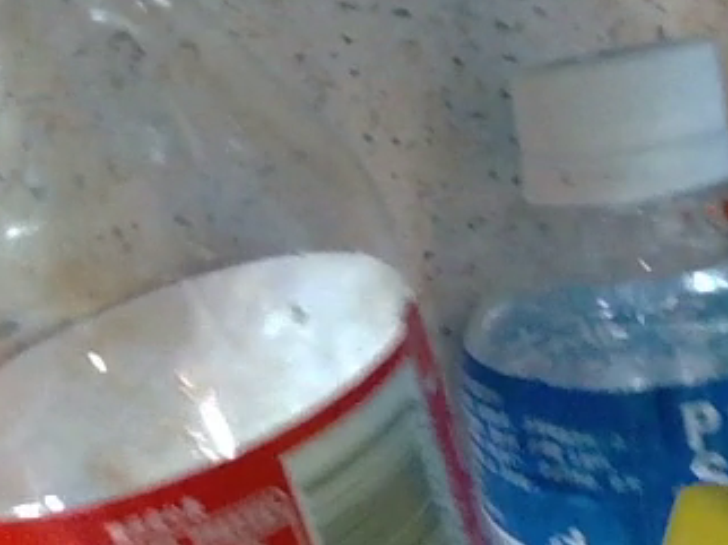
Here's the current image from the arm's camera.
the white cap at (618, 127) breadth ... 2.9 centimeters
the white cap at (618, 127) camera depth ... 12.1 centimeters
